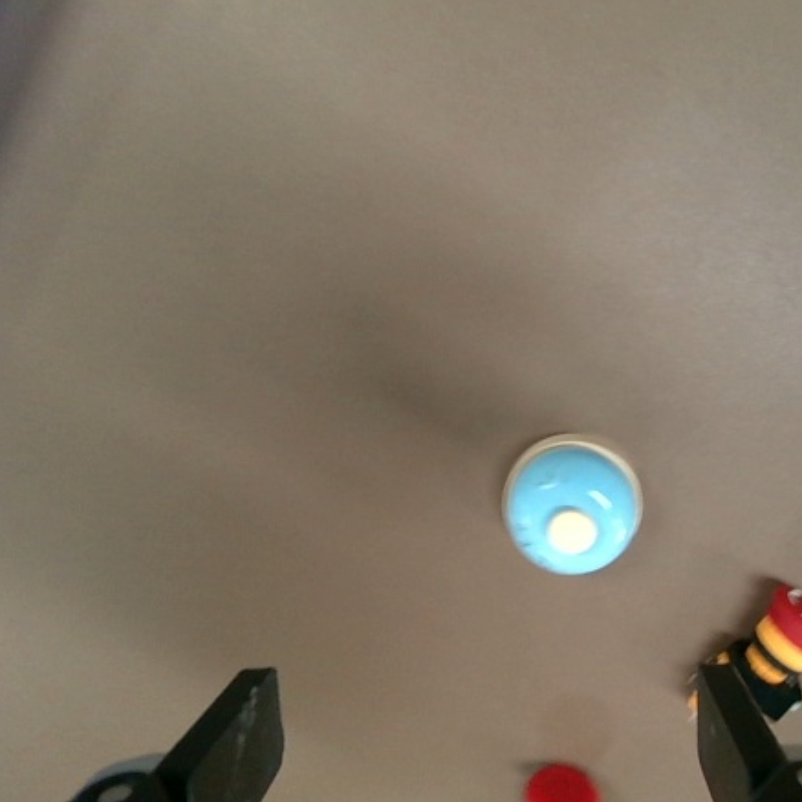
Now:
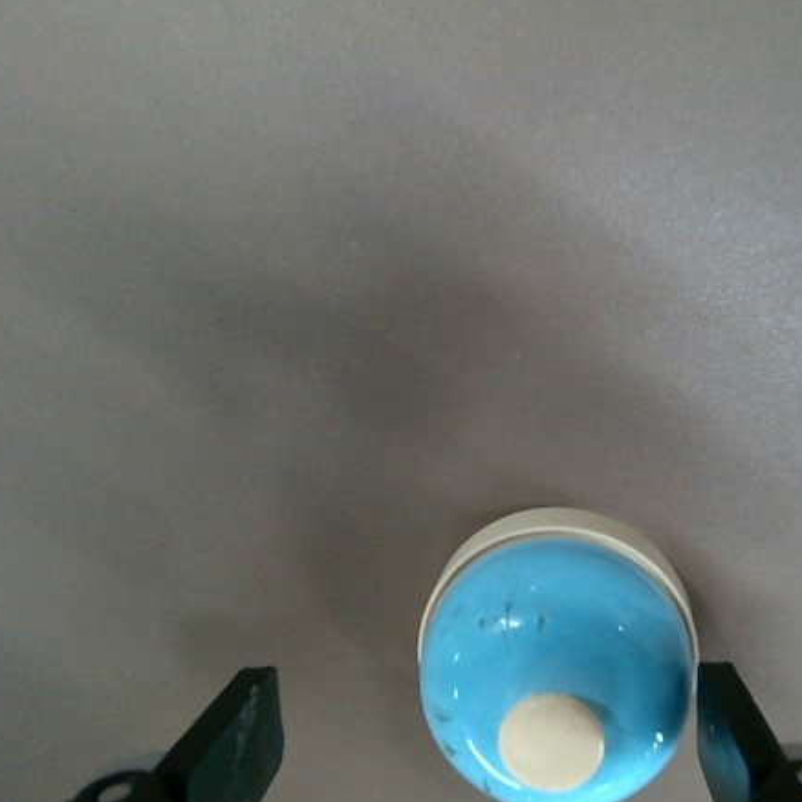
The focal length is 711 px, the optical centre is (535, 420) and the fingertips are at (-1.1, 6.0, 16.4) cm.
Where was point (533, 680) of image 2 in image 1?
[561, 506]
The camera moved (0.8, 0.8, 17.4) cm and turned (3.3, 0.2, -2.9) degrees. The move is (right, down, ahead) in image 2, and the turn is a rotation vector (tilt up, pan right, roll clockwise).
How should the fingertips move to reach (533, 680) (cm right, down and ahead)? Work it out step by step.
Same point in image 1: (561, 506)
Lens distortion: small
With the camera's turn undone = (561, 506) rotated by (-3.3, -0.2, 2.9) degrees = (553, 549)
Shift in y = 549 − 680 = -131 px
Pixels from centre = 549 − 420 = 129 px
Depth = (focal length × move down − pixels from centre × move ahead) ÷ shift = (711 × 0.8 − 129 × 17.4) ÷ (-131) = (568.8 − 2244.6) ÷ (-131) = -1675.8 ÷ (-131) = 12.8 cm
Right of the camera = (x − centre x) × depth ÷ focal length = (533 − 535) × 12.8 ÷ 711 = 0.0 cm
Down from the camera = (y − centre y) × depth ÷ focal length = (680 − 420) × 12.8 ÷ 711 = 4.7 cm
From the fingertips = (right, down, depth) − fingertips = (0.0, 4.7, 12.8) − (-1.1, 6.0, 16.4) = (1.1, -1.3, -3.6) cm
Would the fingertips close on that exact spot? maybe
